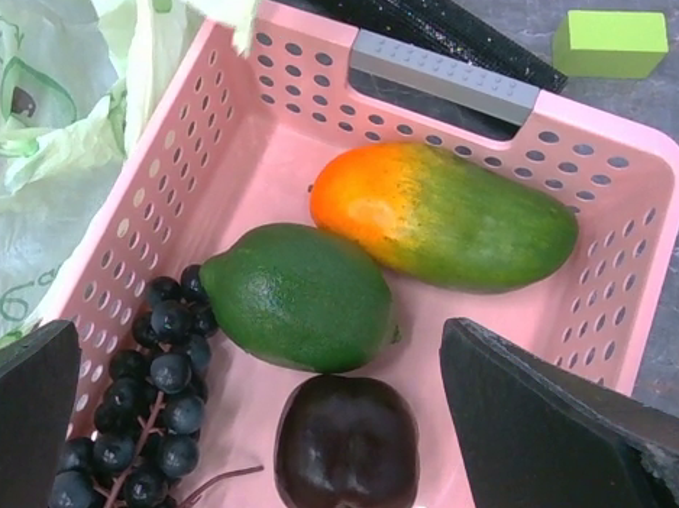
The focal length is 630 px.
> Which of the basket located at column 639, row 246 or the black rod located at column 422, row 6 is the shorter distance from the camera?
The basket.
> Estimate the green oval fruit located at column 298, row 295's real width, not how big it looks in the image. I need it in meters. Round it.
Approximately 0.07 meters.
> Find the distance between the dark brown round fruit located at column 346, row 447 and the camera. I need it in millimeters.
Approximately 246 millimeters.
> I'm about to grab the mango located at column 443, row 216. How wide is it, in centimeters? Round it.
Approximately 6 centimeters.
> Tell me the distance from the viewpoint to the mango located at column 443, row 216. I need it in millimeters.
Approximately 272 millimeters.
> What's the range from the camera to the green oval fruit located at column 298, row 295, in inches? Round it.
Approximately 10 inches.
